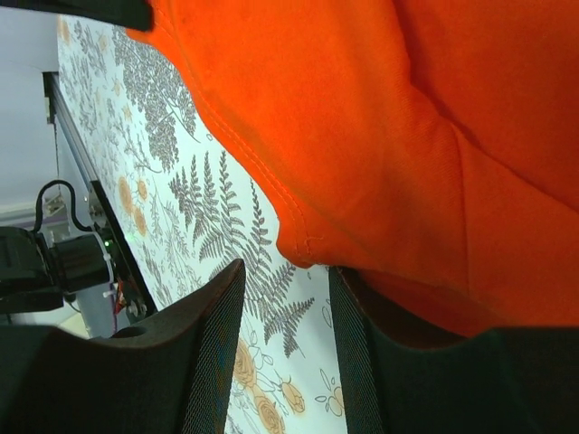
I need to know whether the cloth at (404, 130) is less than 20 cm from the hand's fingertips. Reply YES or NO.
YES.
